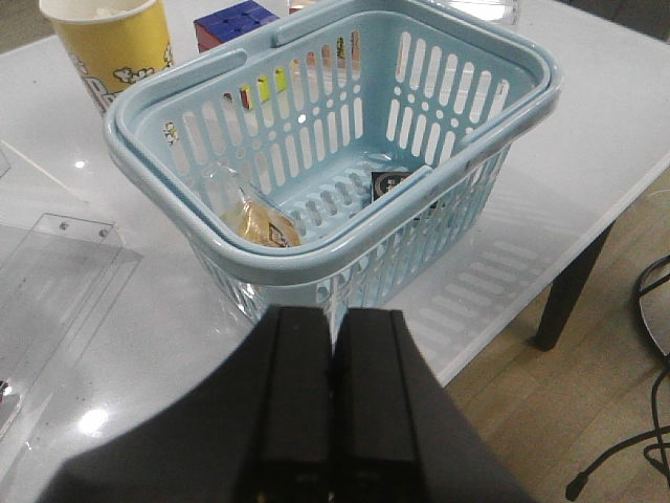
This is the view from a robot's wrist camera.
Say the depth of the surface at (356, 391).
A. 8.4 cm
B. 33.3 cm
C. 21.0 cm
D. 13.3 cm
A
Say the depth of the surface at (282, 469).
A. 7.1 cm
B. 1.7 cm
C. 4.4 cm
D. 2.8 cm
A
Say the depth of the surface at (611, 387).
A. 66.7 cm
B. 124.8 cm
B
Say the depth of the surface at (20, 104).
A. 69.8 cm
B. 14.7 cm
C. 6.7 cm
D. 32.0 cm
A
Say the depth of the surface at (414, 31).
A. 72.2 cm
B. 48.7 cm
B
